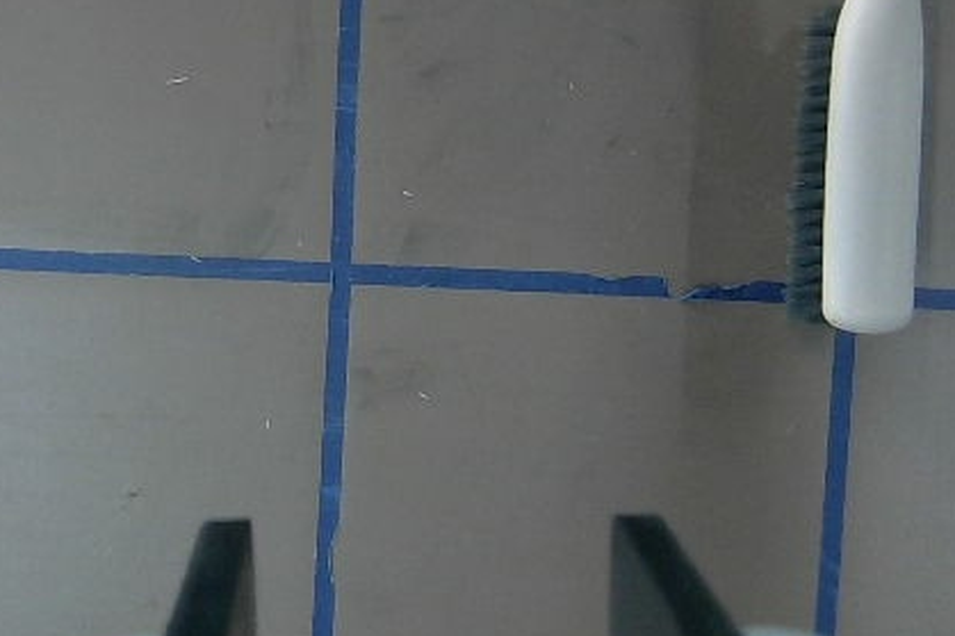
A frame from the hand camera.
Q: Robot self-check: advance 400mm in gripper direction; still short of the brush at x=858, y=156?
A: No
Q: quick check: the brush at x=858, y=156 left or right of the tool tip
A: Right
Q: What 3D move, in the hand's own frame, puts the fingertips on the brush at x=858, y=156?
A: 193mm to the right, 45mm up, 282mm forward
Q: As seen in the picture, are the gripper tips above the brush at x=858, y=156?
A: No
